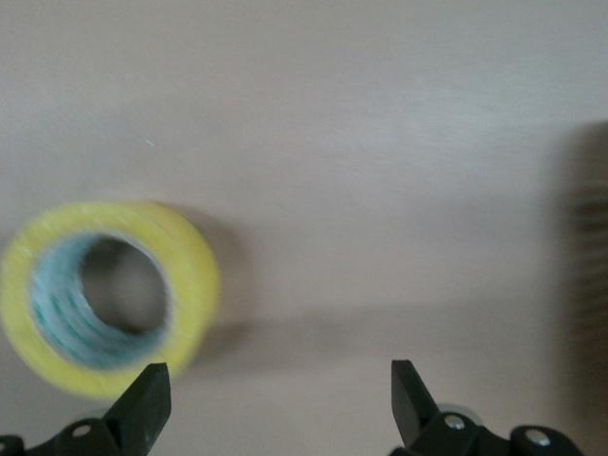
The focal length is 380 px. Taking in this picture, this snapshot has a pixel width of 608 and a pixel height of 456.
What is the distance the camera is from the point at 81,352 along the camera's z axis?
219mm

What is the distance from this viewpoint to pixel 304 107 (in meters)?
0.24

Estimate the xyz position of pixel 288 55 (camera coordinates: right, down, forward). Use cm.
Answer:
(-1.0, -10.7, 23.3)

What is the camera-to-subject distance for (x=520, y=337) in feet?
0.84

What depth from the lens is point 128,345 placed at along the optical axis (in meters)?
0.24

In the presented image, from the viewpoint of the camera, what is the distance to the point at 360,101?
9.35 inches

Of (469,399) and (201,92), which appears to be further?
(469,399)

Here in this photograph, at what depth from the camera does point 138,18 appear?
0.23 meters

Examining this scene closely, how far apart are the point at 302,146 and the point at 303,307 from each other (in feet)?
0.34

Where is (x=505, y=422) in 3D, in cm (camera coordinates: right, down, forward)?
(14.2, 13.7, 26.2)

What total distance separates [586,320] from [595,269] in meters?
0.04

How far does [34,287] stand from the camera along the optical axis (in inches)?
8.11

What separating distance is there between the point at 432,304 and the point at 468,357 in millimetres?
47

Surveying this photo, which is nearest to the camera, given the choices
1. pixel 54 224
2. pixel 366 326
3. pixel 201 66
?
pixel 54 224

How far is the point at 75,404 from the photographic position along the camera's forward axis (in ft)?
0.84

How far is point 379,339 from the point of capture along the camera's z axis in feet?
0.84

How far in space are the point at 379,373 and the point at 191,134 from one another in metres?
0.20

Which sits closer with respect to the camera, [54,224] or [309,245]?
[54,224]

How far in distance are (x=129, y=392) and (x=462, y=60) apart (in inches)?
9.88

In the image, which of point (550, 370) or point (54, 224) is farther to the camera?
point (550, 370)

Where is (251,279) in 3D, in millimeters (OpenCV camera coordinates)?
(-35, 34, 249)

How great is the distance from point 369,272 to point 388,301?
24 mm

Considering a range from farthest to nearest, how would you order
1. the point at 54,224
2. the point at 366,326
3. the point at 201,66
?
the point at 366,326 → the point at 201,66 → the point at 54,224
